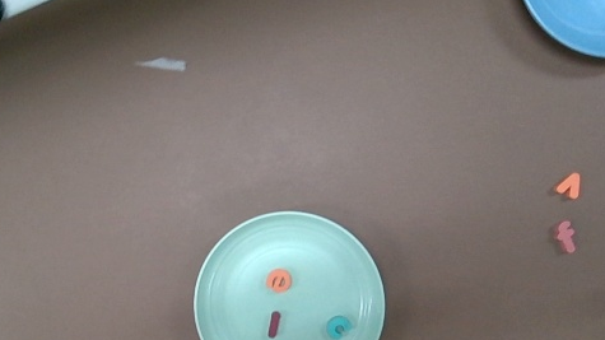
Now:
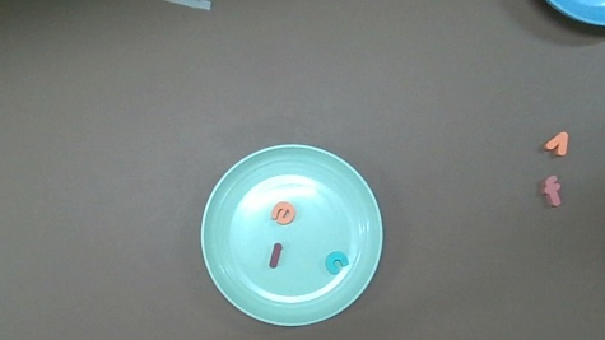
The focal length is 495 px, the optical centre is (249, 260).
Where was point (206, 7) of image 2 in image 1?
[181, 67]
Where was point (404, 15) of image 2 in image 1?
[393, 60]
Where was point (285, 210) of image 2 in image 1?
[281, 277]
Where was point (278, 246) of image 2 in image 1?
[276, 314]
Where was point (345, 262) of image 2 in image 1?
[348, 327]
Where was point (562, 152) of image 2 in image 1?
[574, 194]
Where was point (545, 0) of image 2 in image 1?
[547, 34]
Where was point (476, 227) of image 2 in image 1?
[485, 280]
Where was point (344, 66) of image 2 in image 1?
[332, 120]
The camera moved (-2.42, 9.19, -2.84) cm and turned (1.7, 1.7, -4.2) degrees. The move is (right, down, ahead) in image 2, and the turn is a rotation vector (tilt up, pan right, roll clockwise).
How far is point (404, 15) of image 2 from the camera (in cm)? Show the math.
Match in image 1: (393, 60)
Lens distortion: small
With the camera's turn undone = (393, 60) rotated by (-1.7, -1.7, 4.2) degrees = (389, 89)
Shift in y = 89 - 15 = 74 px
Pixels from centre = 89 - 260 = -171 px
Depth = (focal length × move down - pixels from centre × move ahead) / shift = (495 × 9.19 - (-171) × (-2.84)) / 74 = (4549.05 - 485.64) / 74 = 4063.41 / 74 = 54.9 cm
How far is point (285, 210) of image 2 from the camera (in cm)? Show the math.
Match in image 1: (281, 277)
Lens distortion: small
With the camera's turn undone = (281, 277) rotated by (-1.7, -1.7, 4.2) degrees = (264, 293)
Shift in y = 293 - 210 = 83 px
Pixels from centre = 293 - 260 = 33 px
Depth = (focal length × move down - pixels from centre × move ahead) / shift = (495 × 9.19 - 33 × (-2.84)) / 83 = (4549.05 - (-93.72)) / 83 = 4642.77 / 83 = 55.9 cm
